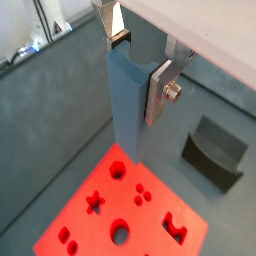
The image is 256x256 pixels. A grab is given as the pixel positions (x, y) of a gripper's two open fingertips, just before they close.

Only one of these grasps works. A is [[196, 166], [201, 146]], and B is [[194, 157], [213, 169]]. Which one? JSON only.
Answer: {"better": "A", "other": "too_narrow"}

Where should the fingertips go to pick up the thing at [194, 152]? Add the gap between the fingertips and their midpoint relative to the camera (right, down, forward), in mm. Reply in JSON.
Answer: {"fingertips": [[188, 163], [209, 151]], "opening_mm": 62, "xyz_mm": [176, 51, 370]}

